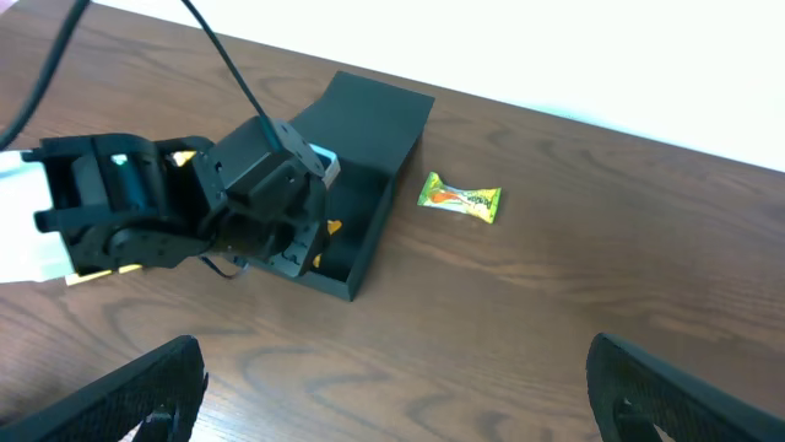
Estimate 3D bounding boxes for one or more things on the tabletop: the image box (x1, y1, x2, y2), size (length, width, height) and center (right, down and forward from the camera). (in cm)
- green snack packet: [418, 172, 502, 223], [12.2, 5.1, 3.0], [10.7, -3.8, 64.3] cm

